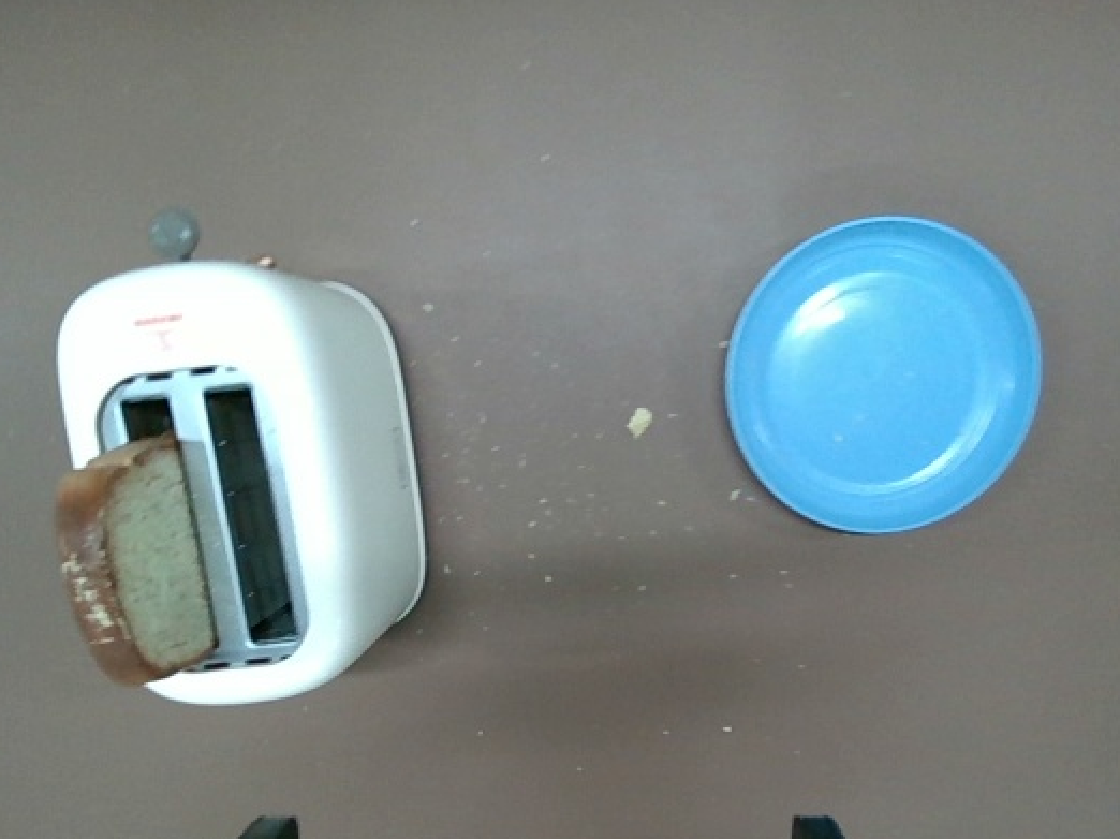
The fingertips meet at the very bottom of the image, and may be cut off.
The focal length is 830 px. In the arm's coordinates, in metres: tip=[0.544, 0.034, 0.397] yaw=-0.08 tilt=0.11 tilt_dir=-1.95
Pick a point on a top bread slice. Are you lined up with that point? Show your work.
Top bread slice: at (125, 516)
Where the gripper would land: (606, 494)
Error right in the picture ≈ -0.200 m
Error up in the picture ≈ 0.029 m, ignoring height (the point only appears below the landing spot because of the viewpoint)
Picture right, in the arm's axes = (cos(yaw), sin(yaw)) = (cos(-0.08), sin(-0.08)) = (0.997, -0.080)
Picture up, in the arm's axes = (-sin(yaw), cos(yaw)) = (0.080, 0.997)
Move = error right · picture right + error up · picture up = -0.200 · (0.997, -0.080) + 0.029 · (0.080, 0.997) = (-0.197, 0.045) m
Goal = tip + move = (0.544, 0.034) + (-0.197, 0.045) = (0.347, 0.079) m
Length of the move = √((-0.197)² + 0.045²) = 0.202 m
Lined up (within 0.02 m)? 0.202 ≥ 0.02, so no
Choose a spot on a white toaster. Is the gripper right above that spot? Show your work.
White toaster: at (267, 365)
Where the gripper would land: (606, 494)
Error right in the picture ≈ -0.156 m
Error up in the picture ≈ 0.091 m
Picture right, in the arm's axes = (cos(yaw), sin(yaw)) = (cos(-0.08), sin(-0.08)) = (0.997, -0.080)
Picture up, in the arm's axes = (-sin(yaw), cos(yaw)) = (0.080, 0.997)
Move = error right · picture right + error up · picture up = -0.156 · (0.997, -0.080) + 0.091 · (0.080, 0.997) = (-0.148, 0.103) m
Goal = tip + move = (0.544, 0.034) + (-0.148, 0.103) = (0.396, 0.137) m
Length of the move = √((-0.148)² + 0.103²) = 0.180 m
Lined up (within 0.02 m)? 0.180 ≥ 0.02, so no
